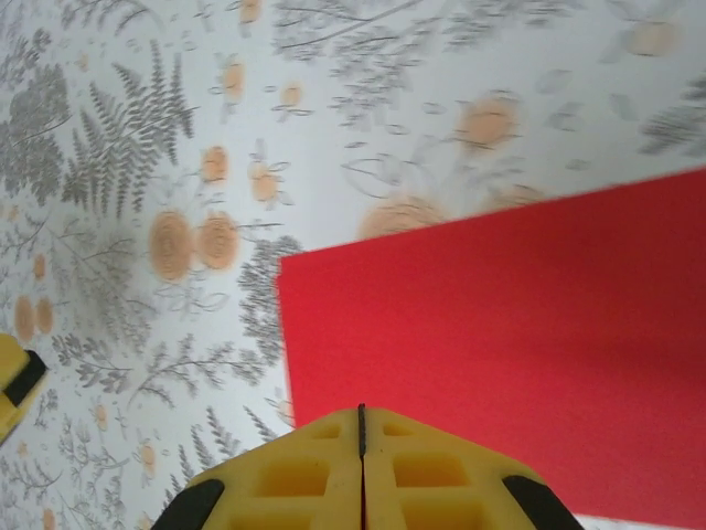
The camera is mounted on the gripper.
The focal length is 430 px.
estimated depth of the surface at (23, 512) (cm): 36.8
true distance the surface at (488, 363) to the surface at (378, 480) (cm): 9.3
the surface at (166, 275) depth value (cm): 24.6
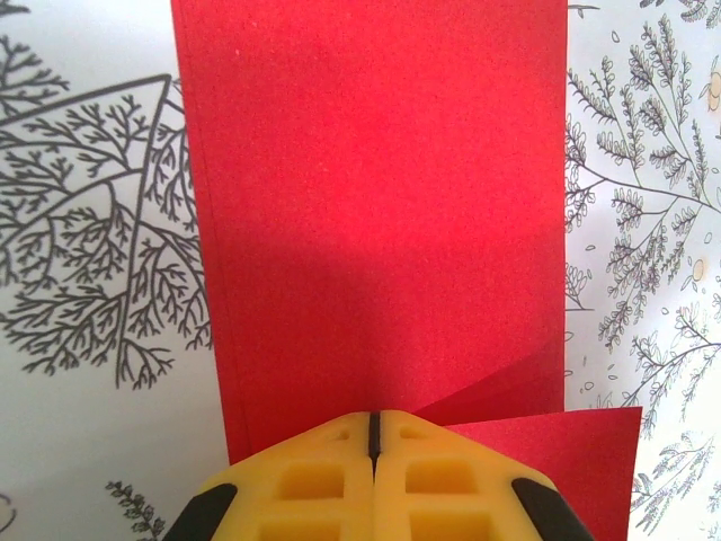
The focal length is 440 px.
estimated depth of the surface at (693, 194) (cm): 16.2
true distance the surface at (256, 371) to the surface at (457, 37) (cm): 8.0
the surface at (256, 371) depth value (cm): 7.9
